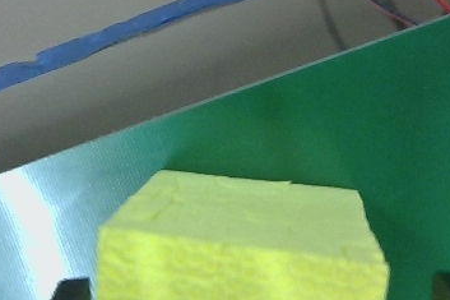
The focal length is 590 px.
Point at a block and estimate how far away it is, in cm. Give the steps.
Pixel: (235, 280)
Endpoints: (98, 277), (388, 277)
Size in pixels = 388 - 98 = 290 px
Real size ≈ 6.6 cm
Distance = focal length × real size / size in pixels = 590 × 6.6 / 290 = 13.4 cm
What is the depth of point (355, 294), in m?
0.13
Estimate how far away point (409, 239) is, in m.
0.18
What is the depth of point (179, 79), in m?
0.25
